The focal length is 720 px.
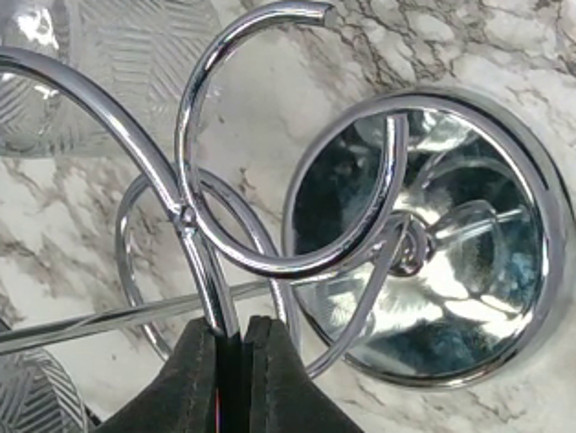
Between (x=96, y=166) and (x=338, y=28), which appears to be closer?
(x=338, y=28)

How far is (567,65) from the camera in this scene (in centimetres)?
31.5

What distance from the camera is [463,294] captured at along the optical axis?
1.089 ft

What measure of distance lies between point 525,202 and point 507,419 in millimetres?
108

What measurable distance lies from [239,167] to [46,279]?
0.656ft

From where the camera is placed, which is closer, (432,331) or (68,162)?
(432,331)

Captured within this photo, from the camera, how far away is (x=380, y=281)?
1.095ft

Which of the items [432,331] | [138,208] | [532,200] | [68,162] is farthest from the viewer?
[68,162]

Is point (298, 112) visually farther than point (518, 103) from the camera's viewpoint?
Yes

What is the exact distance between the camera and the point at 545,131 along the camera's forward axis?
12.70 inches

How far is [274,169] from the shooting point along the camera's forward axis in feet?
1.329

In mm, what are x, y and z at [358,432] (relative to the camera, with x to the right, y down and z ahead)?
(9, 26, 87)

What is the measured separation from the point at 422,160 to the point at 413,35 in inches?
2.60

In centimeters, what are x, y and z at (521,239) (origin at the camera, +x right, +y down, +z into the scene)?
(10.1, 1.0, 31.1)

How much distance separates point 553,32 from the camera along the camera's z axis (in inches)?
12.49

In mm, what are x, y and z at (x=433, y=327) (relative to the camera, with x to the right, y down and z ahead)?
(68, 52, 338)

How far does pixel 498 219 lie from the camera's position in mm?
316

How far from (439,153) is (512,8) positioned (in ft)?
0.237

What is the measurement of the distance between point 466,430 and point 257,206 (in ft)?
0.542

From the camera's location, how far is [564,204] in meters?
0.316

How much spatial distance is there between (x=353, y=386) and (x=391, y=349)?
0.181 ft

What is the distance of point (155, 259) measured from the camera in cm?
46.4

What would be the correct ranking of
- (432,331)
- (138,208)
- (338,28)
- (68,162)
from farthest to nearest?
(68,162) → (138,208) → (338,28) → (432,331)
